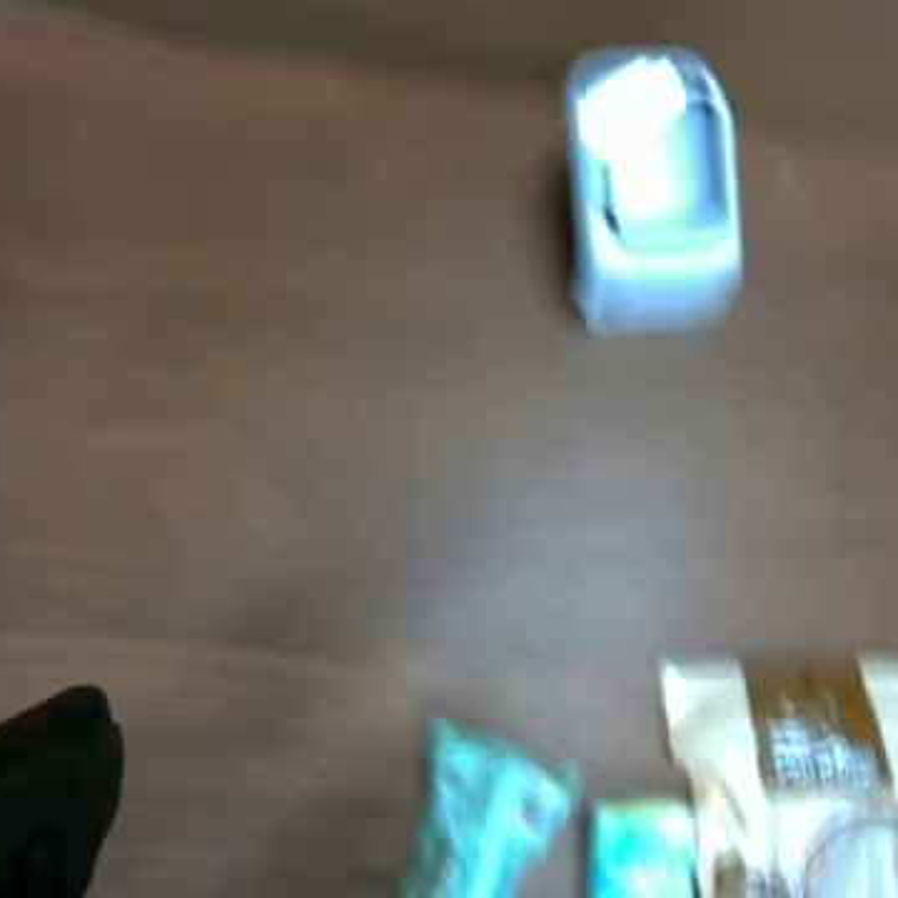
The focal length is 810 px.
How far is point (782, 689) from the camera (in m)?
0.461
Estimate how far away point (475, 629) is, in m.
0.447
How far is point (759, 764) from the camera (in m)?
0.445
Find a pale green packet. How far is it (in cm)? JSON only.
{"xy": [502, 801], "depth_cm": 42.1}
